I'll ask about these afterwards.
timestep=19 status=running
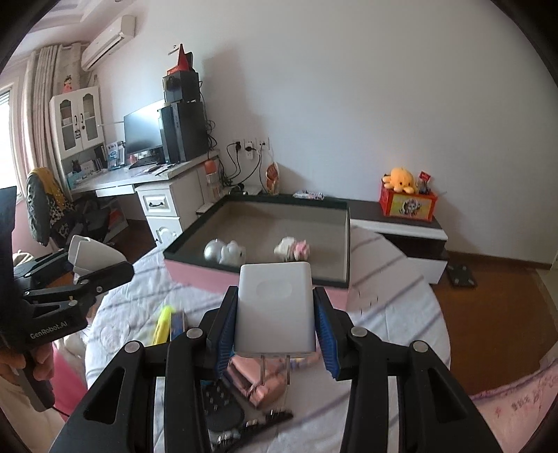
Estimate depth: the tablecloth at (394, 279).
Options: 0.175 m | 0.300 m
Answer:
0.300 m
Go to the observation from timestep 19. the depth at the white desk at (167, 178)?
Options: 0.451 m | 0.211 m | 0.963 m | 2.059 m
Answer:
0.963 m
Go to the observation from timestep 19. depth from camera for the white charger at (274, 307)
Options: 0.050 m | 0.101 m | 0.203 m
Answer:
0.101 m
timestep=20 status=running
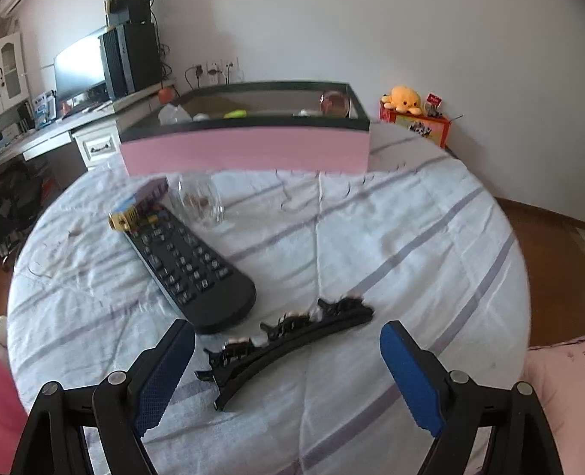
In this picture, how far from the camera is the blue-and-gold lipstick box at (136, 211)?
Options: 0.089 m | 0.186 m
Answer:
0.186 m
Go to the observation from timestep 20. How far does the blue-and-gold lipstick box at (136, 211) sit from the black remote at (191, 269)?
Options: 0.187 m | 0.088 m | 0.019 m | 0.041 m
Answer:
0.088 m
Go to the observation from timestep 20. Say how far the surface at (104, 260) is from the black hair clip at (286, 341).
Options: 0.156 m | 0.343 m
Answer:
0.156 m
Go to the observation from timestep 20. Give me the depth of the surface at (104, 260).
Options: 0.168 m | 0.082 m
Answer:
0.168 m
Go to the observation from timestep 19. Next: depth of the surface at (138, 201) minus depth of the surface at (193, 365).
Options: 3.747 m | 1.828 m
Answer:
1.828 m
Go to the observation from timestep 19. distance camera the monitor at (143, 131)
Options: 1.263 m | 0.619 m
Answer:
1.263 m
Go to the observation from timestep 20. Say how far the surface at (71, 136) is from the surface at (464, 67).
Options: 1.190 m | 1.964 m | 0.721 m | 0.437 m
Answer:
1.964 m
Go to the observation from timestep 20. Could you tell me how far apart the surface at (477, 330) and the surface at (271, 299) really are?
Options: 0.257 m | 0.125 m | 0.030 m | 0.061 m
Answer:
0.125 m
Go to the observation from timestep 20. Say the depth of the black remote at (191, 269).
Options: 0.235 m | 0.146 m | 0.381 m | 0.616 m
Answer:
0.146 m
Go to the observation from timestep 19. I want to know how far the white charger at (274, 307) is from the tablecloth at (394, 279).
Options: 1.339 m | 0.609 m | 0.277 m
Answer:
0.277 m
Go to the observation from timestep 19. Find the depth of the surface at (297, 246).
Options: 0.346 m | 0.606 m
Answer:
0.346 m
